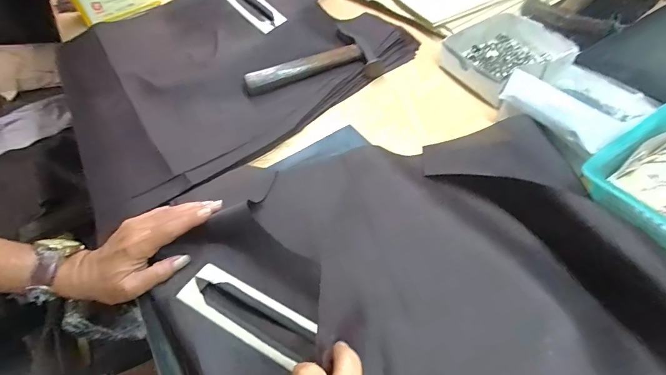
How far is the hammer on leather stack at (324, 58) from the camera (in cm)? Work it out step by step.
Edges: (244, 79), (380, 59)
Actual span ≈ 21.4 cm
Span in the image = sqrt((380 - 244)^2 + (79 - 59)^2) = 137 px
Focal length ≈ 360 px
Distance from the camera = focal length * actual span / span in the image = 360 * 21.4 / 137 = 56.2 cm
